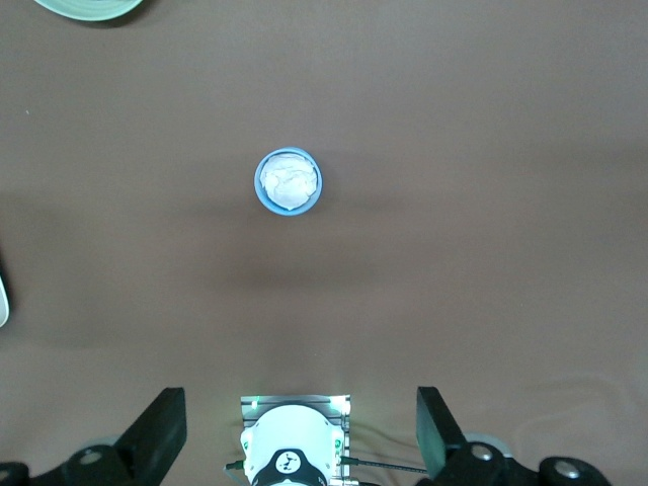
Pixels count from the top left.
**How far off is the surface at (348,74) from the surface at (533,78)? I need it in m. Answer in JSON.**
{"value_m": 0.250}

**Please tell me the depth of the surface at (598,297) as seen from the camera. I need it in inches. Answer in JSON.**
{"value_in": 25.6}

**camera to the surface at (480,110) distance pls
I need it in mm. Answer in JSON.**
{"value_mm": 538}

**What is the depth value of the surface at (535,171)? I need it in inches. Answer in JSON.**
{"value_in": 22.5}

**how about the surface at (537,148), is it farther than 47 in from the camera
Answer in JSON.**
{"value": false}

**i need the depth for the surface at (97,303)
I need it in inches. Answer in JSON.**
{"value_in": 24.3}

